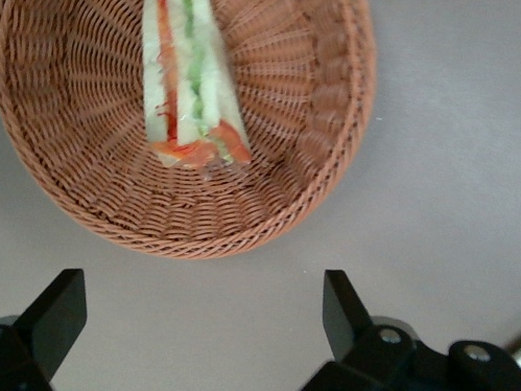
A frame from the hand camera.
**Question:** closest to fingertips? the sandwich / the basket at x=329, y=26
**Answer:** sandwich

